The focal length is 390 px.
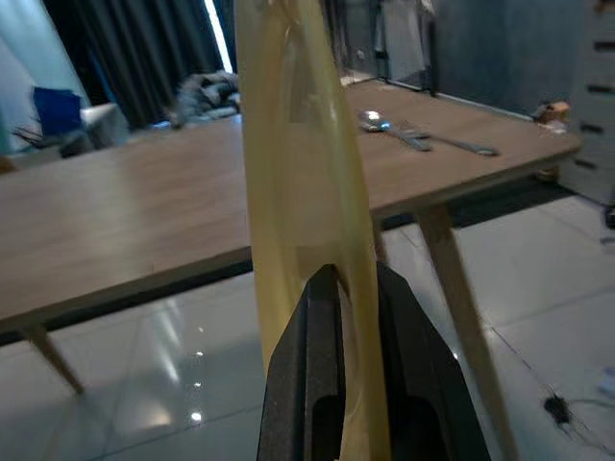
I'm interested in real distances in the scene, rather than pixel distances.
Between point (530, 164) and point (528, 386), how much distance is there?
679 mm

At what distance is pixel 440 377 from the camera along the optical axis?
0.07 meters

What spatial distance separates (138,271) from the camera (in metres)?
0.35

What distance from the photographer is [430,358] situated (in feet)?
0.23

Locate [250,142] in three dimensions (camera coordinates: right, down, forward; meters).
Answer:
(-0.026, -0.039, 0.181)

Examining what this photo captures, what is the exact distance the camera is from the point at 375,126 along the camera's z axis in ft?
1.77

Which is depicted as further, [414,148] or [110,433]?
[110,433]

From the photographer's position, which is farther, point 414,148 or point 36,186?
point 36,186

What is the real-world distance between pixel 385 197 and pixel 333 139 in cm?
30.5

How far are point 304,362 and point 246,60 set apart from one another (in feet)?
0.42

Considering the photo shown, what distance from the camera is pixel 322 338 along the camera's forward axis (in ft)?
0.24

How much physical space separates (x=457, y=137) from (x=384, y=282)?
41.3 centimetres

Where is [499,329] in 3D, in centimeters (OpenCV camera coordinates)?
(48.2, 26.0, 97.5)

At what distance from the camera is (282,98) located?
0.15 metres

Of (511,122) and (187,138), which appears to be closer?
(511,122)

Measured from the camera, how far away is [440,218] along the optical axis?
19.40 inches

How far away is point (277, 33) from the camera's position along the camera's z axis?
0.443ft
